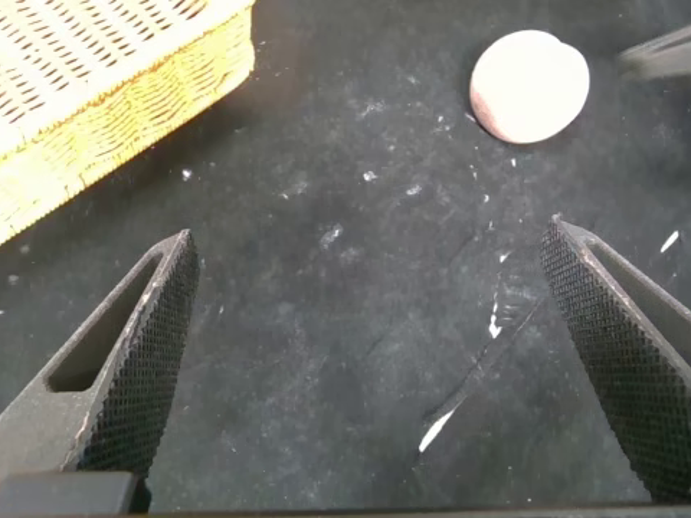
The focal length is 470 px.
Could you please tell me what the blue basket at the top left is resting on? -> The basket is actually yellow and cream, and it appears to be on the dark surface.
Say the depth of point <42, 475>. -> Maybe 0.061 metres.
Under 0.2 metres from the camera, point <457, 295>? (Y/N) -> N
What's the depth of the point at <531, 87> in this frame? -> Maybe 0.285 metres.
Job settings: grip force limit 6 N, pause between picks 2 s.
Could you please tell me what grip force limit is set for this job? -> The grip force limit is set to 6 N.
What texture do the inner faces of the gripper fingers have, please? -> A fine, bumpy grid-like texture
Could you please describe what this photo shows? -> The two dark fingers of a gripper reach in from the left and right over a dark, scuffed surface with white marks. A yellow and cream woven basket is partly visible at the top left, and a pale, rounded object sits at the upper right. A blurry grey shape also enters from the right edge.
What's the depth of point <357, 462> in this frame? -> Estimated at 0.241 metres.
